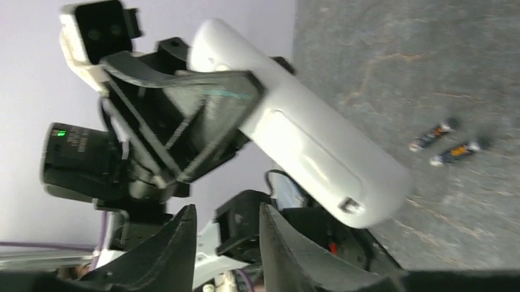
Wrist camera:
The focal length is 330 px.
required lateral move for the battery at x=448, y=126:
right
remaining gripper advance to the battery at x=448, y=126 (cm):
9.4
